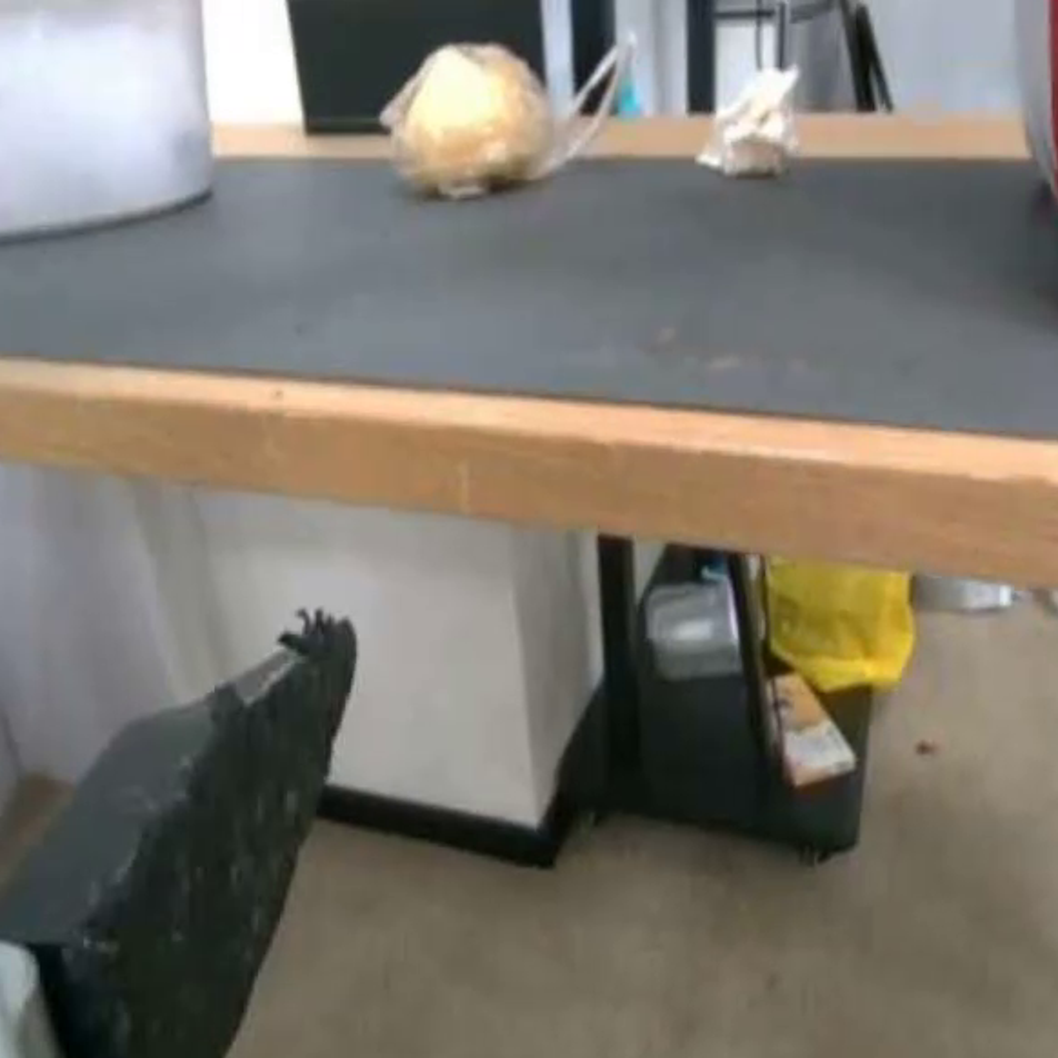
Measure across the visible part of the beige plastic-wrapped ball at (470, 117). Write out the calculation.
Physical size: about 9.2 cm
Opposite edges: (393, 139), (545, 96)
Size in the image = sqrt((545 - 393)^2 + (139 - 96)^2) = 158 px
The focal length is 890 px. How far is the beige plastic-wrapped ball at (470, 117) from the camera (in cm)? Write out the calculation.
Depth = focal length * physical size / size in the image = 890 * 9.2 / 158 = 51.8 cm
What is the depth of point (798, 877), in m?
1.227
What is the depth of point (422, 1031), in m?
1.098
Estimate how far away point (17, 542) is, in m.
1.248
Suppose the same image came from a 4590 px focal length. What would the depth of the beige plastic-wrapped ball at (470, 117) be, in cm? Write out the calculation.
Depth = focal length * physical size / size in the image = 4590 * 9.2 / 158 = 267.3 cm
